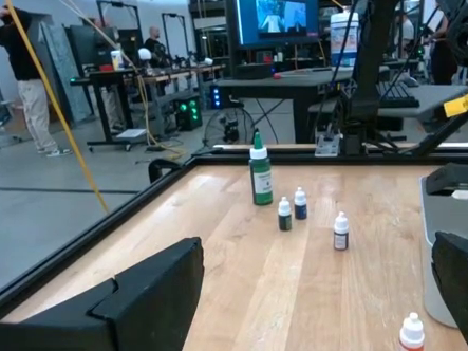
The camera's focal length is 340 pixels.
Q: The green bottle seen at (x=261, y=167) stays put while the small orange bottle seen at (x=411, y=334) is moved to it. Is that move closer to the camera or farther from the camera?
A: farther
Q: In the picture, does the small orange bottle seen at (x=411, y=334) sit to the left or to the right of the jaws of the gripper?
A: right
Q: The green bottle seen at (x=261, y=167): which way does the small orange bottle seen at (x=411, y=334) have to move to get there, right or left?
A: left
Q: Which way does the green bottle seen at (x=261, y=167) have to go in the picture to reach the small orange bottle seen at (x=411, y=334)? Up or down?
A: down
